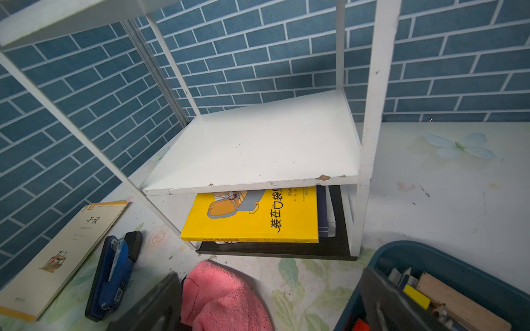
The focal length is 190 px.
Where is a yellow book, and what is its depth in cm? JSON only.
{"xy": [273, 215], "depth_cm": 26.9}
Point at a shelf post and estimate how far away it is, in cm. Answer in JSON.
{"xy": [374, 114], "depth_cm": 13.5}
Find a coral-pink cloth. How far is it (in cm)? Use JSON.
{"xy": [221, 305], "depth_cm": 26.6}
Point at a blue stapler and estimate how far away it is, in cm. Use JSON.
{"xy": [120, 252], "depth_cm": 38.1}
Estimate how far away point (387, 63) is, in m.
0.112
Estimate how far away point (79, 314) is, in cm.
34.5
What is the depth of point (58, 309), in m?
0.363
